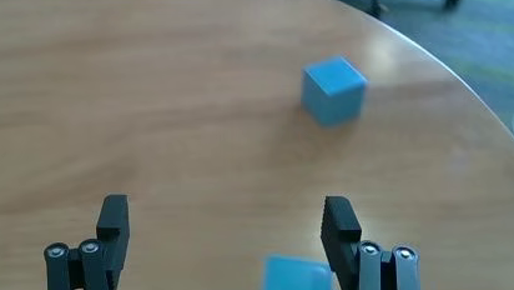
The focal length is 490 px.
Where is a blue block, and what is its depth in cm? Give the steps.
Position in the image: (334, 88)
Opposite edges: (334, 59), (334, 125)
Apparent span = 125 - 59 = 66 px
Actual span: about 4.4 cm
Depth = focal length * actual span / apparent span = 490 * 4.4 / 66 = 32.7 cm
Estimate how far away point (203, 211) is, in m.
0.283
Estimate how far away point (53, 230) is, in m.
0.280
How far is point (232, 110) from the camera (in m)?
0.345
